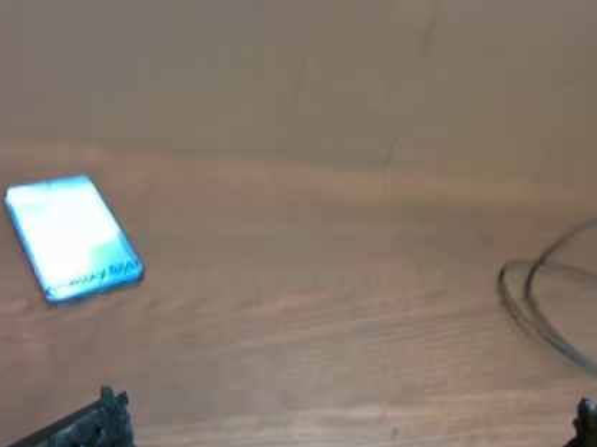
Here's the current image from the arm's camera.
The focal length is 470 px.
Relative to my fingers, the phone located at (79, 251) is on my left.
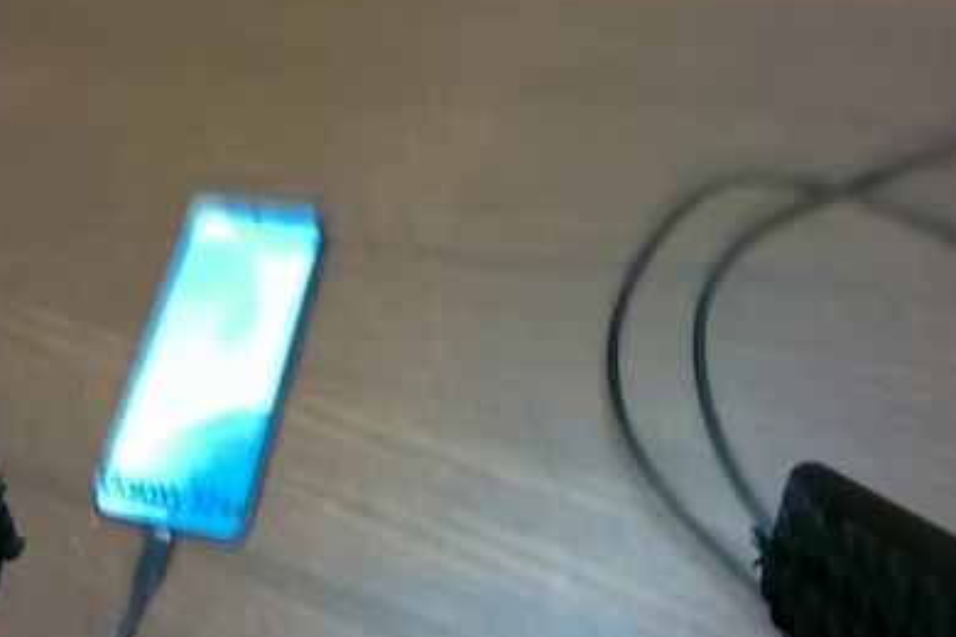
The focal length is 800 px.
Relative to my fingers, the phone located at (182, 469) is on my left.
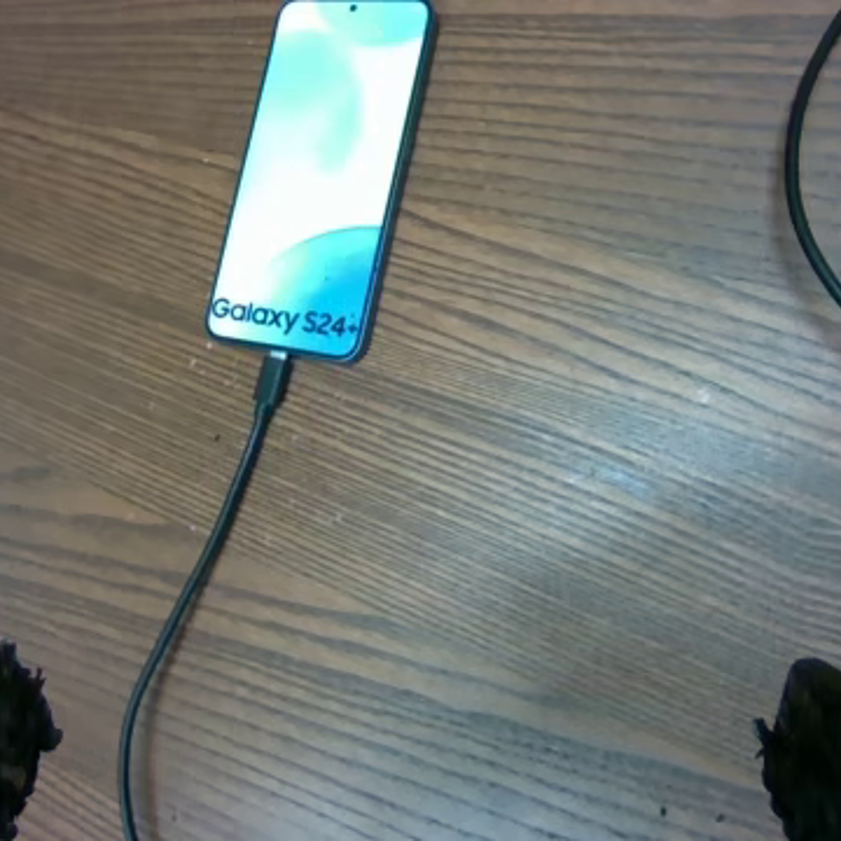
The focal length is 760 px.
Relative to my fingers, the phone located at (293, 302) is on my left.
